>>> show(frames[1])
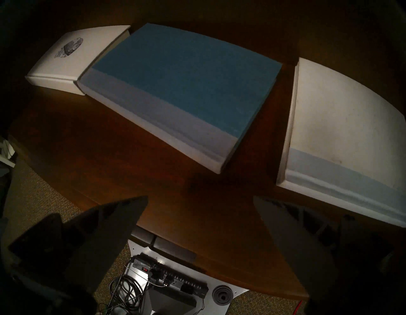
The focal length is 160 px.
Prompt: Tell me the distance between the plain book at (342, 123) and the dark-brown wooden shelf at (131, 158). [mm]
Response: 254

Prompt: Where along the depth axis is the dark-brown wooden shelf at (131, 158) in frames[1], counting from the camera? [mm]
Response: 178

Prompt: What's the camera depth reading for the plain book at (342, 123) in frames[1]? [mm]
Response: 155

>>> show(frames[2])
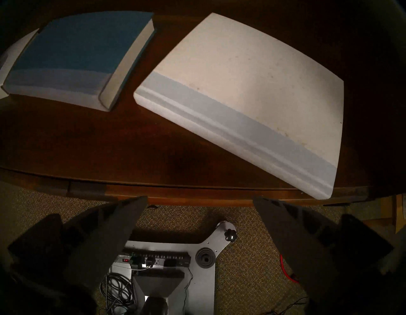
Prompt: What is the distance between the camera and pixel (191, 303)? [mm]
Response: 652

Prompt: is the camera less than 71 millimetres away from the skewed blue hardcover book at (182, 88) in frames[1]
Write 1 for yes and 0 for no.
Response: 0

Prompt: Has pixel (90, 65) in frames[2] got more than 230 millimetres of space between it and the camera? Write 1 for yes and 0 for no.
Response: 0

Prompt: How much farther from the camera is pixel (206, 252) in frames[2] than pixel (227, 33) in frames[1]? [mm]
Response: 505

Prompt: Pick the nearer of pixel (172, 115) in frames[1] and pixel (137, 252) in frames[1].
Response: pixel (172, 115) in frames[1]

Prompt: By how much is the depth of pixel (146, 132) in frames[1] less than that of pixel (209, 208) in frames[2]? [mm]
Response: 690

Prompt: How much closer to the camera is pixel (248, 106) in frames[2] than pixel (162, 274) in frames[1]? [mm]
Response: 483

